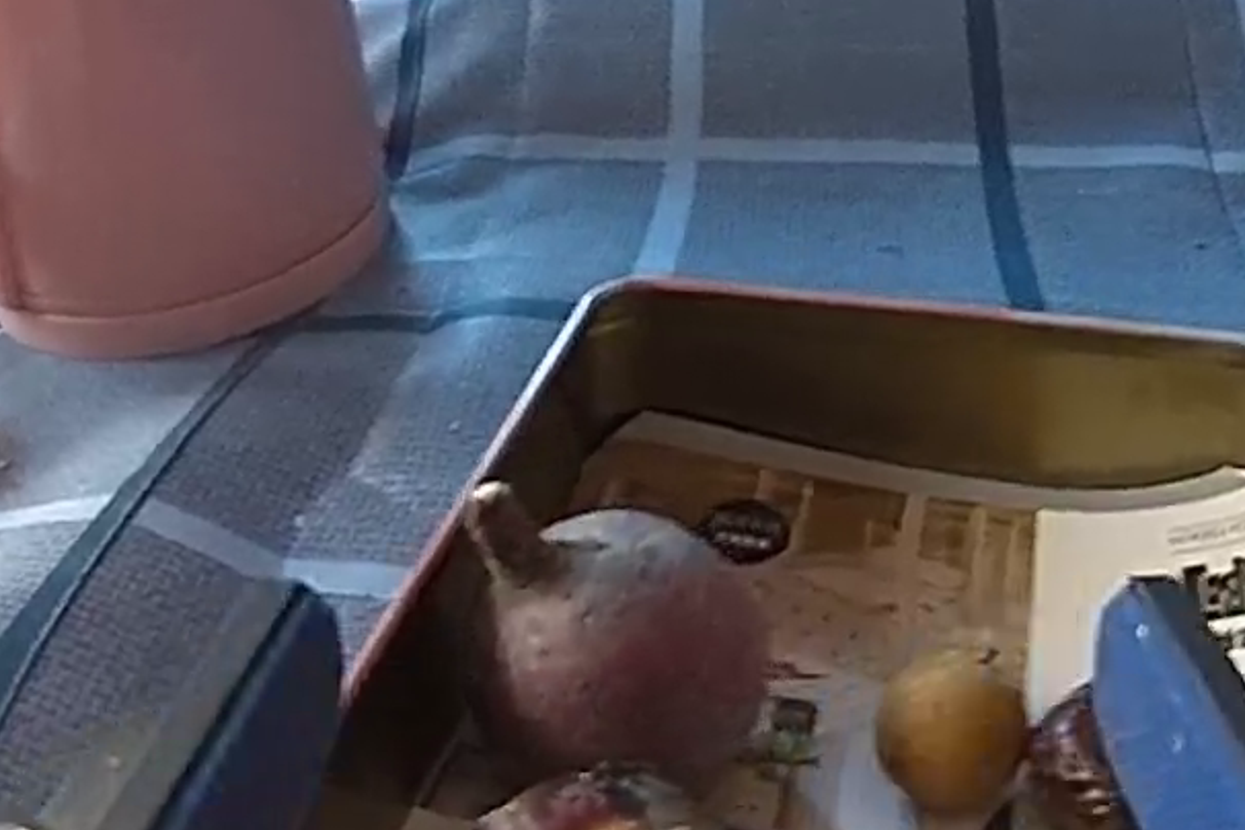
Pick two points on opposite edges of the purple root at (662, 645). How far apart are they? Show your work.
Real size ≈ 4.4 cm
Endpoints: (482, 623), (765, 659)
Size in pixels = √((765 − 482)² + (659 − 623)²) = 285 px
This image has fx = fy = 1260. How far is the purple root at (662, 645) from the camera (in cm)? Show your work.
Depth = focal length × real size / size in pixels = 1260 × 4.4 / 285 = 19.5 cm
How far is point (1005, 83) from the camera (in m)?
0.426
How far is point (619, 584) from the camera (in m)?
0.186
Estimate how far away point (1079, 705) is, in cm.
18.7
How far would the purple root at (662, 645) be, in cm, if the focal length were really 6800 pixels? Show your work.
Depth = focal length × real size / size in pixels = 6800 × 4.4 / 285 = 105.0 cm
